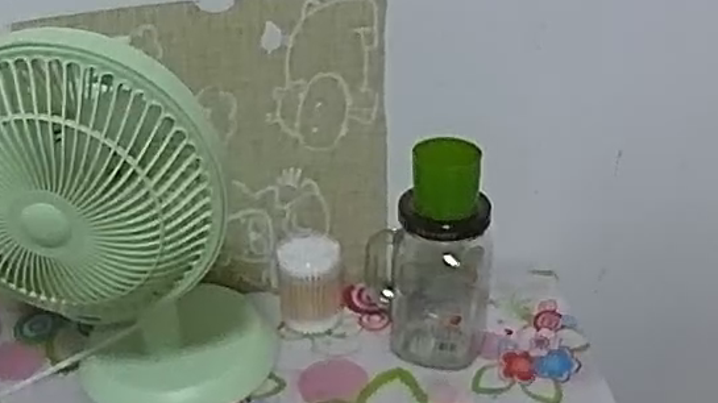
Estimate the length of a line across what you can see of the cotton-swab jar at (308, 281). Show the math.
True size ≈ 8.8 cm
Opposite edges: (308, 233), (308, 332)
Size in pixels = 332 − 233 = 99 px
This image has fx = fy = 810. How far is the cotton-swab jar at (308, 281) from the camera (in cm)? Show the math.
Depth = focal length × true size ÷ size in pixels = 810 × 8.8 ÷ 99 = 72.0 cm
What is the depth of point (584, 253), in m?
0.801
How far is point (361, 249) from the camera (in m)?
0.777
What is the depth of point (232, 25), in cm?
64.2
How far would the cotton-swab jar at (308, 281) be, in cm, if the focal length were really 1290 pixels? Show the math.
Depth = focal length × true size ÷ size in pixels = 1290 × 8.8 ÷ 99 = 114.7 cm
